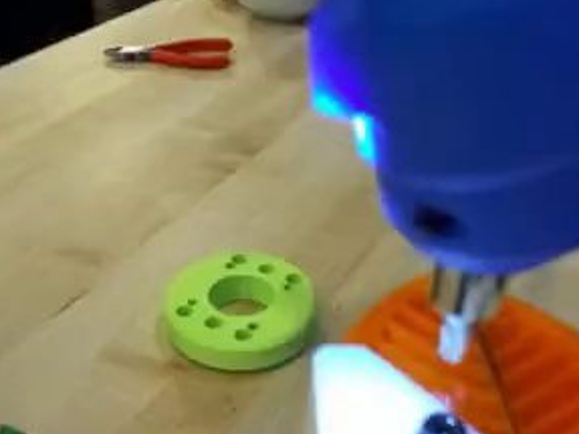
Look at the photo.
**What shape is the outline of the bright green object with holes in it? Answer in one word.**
Round

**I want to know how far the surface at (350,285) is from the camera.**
about 46 cm

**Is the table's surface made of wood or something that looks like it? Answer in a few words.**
Yes, it looks like wood

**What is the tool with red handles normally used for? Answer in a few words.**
Gripping or cutting things

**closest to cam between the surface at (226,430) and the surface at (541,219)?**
the surface at (541,219)

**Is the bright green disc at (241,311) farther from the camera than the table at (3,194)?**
no

